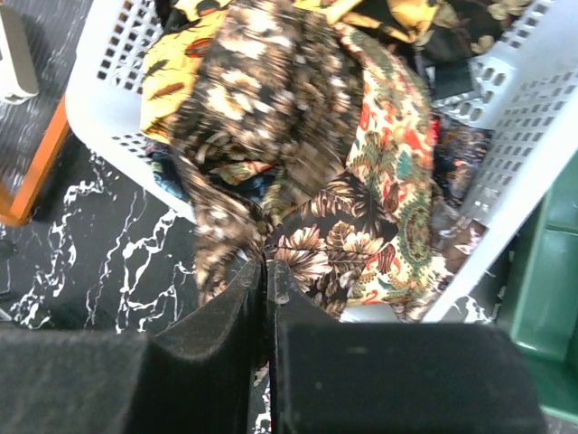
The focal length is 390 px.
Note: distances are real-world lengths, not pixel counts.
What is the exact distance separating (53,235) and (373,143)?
1.470 ft

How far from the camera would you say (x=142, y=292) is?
455mm

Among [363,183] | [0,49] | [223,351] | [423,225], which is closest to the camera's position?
[223,351]

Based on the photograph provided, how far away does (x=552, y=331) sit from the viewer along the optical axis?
32.2 cm

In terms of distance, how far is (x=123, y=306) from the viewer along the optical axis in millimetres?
466

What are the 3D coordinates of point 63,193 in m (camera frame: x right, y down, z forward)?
(-0.281, -0.030, 0.481)

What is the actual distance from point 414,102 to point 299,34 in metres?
0.08

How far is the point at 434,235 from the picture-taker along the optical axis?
0.24 metres

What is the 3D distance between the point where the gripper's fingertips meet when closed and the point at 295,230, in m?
0.04

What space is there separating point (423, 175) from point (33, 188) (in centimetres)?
44.9

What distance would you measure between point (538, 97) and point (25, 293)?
0.61 meters

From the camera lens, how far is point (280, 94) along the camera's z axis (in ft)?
0.76

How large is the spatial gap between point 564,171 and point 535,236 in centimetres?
9.7

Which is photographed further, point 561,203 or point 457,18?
point 561,203

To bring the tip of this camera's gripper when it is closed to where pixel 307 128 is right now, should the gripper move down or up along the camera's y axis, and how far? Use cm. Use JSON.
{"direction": "up", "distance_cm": 7.4}

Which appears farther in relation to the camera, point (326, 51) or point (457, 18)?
point (457, 18)

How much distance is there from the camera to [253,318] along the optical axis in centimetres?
11.3

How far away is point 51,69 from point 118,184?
16.1 cm

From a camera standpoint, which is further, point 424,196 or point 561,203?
point 561,203

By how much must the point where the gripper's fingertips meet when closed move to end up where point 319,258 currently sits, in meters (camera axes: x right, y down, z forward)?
(0.023, -0.001, 0.027)

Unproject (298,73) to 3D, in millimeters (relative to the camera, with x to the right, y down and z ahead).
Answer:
(6, -85, 234)

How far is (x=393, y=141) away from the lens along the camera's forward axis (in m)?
0.22

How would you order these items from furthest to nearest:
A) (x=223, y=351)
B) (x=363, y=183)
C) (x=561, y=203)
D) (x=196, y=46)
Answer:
(x=561, y=203), (x=196, y=46), (x=363, y=183), (x=223, y=351)

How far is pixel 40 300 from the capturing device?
1.675ft

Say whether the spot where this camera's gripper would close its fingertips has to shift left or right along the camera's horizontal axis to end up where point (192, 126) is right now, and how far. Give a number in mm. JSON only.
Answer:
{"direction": "left", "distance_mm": 52}

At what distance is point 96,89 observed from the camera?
0.34 m

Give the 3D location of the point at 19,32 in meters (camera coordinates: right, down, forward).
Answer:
(-0.313, -0.215, 0.448)
